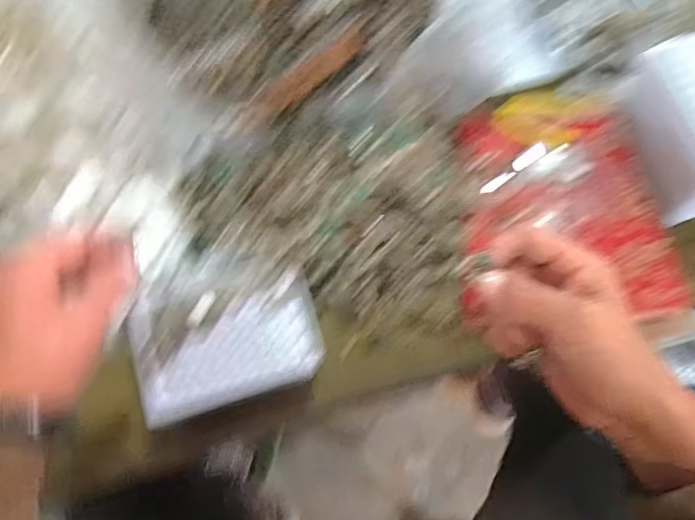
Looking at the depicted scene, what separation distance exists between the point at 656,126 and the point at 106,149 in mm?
471

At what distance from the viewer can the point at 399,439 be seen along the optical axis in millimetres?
1008

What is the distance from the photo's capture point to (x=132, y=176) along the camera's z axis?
1.472 ft

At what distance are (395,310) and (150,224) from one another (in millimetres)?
218

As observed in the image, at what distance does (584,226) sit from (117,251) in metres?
0.371

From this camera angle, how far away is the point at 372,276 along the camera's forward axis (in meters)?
0.439

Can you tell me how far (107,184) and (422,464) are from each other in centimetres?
81.8

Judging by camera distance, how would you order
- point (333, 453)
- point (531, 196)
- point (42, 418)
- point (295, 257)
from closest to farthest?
point (42, 418) < point (295, 257) < point (531, 196) < point (333, 453)

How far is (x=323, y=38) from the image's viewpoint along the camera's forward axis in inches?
17.61

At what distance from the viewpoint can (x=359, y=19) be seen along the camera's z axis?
445mm

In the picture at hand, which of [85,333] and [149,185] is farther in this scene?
[149,185]

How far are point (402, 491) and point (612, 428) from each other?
2.620ft

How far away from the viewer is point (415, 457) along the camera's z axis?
3.346 feet

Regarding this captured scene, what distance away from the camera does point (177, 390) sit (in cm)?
40.3

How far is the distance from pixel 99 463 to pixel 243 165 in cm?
26.4

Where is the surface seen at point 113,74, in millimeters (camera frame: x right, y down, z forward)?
(-196, -156, 445)

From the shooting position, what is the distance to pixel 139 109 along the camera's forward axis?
45.4 centimetres

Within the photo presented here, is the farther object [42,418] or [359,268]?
[359,268]

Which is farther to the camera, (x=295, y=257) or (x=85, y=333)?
(x=295, y=257)

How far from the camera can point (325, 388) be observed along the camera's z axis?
0.442 m

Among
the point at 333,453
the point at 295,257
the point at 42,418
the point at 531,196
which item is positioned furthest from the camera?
the point at 333,453

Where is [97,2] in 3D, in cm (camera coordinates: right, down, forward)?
(-19.8, -20.3, 41.8)

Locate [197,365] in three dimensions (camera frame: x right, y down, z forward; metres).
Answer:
(-0.116, 0.082, 0.409)
